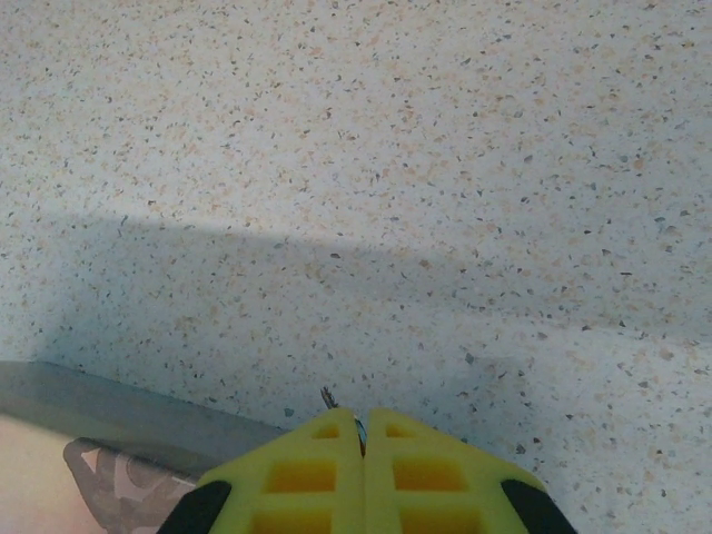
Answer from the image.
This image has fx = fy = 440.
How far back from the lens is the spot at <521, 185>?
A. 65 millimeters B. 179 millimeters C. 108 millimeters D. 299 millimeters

B. 179 millimeters

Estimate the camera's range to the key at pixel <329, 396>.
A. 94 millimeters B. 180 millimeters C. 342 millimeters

B. 180 millimeters

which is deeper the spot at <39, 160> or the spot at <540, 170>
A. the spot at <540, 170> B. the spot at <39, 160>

B. the spot at <39, 160>

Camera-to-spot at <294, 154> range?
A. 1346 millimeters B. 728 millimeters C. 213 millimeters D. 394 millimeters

C. 213 millimeters

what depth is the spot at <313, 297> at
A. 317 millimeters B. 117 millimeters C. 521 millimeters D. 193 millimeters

D. 193 millimeters

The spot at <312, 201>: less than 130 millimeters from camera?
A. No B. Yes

A. No

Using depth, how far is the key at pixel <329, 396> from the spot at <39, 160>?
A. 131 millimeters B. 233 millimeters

B. 233 millimeters

